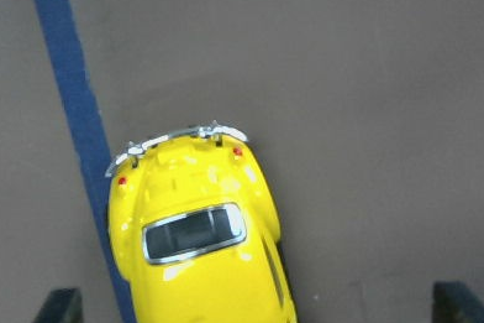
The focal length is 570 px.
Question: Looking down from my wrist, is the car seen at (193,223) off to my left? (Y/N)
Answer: Y.

